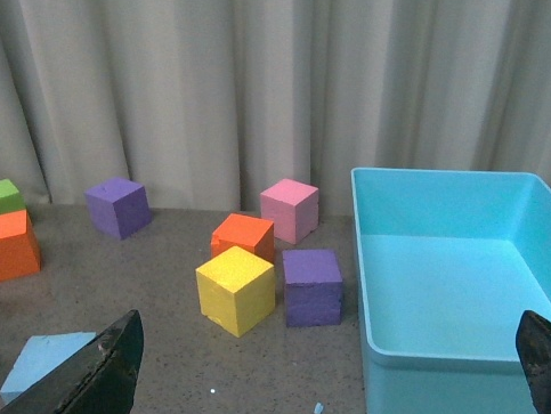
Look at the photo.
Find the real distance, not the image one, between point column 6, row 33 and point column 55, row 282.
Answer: Roughly 348 mm
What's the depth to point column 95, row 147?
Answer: Roughly 671 mm
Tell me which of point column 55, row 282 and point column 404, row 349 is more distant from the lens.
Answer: Point column 55, row 282
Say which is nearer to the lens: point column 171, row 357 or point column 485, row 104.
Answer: Point column 171, row 357
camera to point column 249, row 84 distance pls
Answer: Roughly 661 mm
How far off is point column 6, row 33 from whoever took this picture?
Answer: Roughly 627 mm
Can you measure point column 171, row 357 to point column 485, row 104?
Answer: Roughly 516 mm
